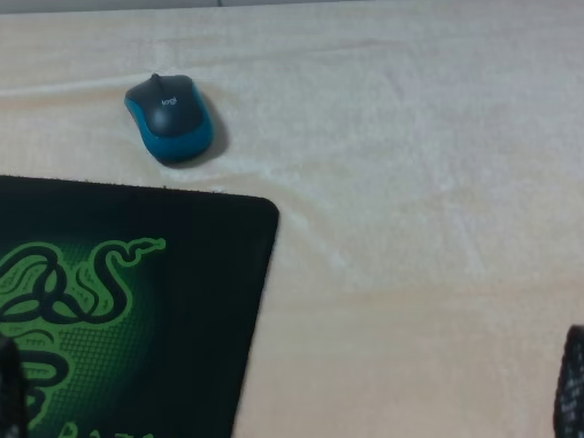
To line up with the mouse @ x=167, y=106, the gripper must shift left.
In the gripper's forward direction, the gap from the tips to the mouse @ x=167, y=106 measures 0.403 meters.
